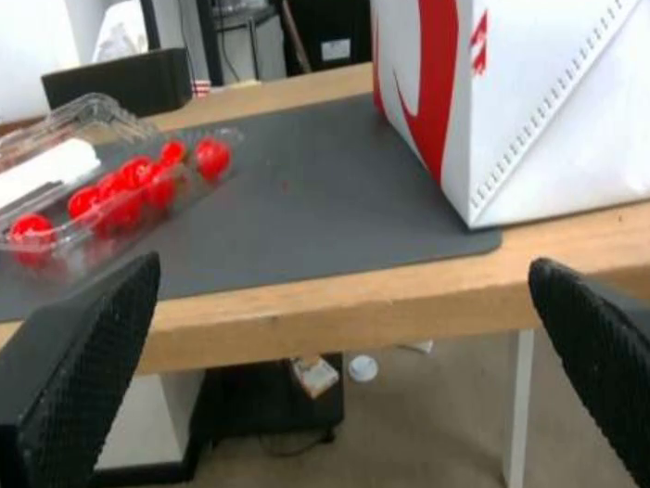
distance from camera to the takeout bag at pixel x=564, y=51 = 23.9 cm
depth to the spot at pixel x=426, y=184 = 33.6 cm
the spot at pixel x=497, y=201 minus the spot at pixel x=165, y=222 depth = -9.2 cm
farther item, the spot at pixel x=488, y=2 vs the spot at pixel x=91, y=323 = The spot at pixel x=488, y=2
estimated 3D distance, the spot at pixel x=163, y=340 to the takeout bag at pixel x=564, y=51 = 24.3 cm
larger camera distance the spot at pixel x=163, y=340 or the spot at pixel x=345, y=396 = The spot at pixel x=345, y=396
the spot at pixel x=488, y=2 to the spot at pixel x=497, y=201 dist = 8.1 cm
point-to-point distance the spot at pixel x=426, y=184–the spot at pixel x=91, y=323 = 28.2 cm
